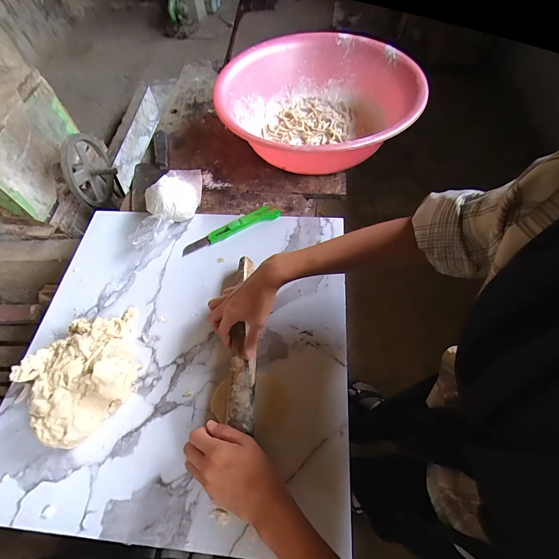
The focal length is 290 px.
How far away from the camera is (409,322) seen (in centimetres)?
130.8

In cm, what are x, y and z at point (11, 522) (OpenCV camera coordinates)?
(-32.6, 29.6, 35.5)

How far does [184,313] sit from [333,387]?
0.262m

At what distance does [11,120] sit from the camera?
27.94 inches

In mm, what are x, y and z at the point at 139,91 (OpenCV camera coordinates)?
(-984, -1318, 2046)

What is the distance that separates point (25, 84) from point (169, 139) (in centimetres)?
41.6

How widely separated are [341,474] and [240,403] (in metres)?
0.149

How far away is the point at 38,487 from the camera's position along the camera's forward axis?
372 millimetres

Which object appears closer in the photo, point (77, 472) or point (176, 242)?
point (77, 472)

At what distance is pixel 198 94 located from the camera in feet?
2.647

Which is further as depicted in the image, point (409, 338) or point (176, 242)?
point (409, 338)

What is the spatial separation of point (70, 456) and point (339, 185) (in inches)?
24.66

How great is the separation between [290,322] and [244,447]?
187 mm

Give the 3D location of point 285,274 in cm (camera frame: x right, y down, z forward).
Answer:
(0.7, -0.6, 36.8)

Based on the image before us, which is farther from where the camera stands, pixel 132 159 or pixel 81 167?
pixel 132 159

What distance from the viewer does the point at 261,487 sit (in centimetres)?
30.4

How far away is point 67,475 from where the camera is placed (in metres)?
0.376

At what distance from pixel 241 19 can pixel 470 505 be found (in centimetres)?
93.9

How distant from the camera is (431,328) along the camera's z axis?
130.0cm

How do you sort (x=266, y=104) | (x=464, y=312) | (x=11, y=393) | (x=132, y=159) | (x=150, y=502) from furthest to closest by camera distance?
1. (x=132, y=159)
2. (x=464, y=312)
3. (x=266, y=104)
4. (x=11, y=393)
5. (x=150, y=502)

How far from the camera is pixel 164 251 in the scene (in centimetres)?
53.5

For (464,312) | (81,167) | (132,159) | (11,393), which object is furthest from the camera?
(132,159)

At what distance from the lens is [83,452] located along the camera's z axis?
38.7cm
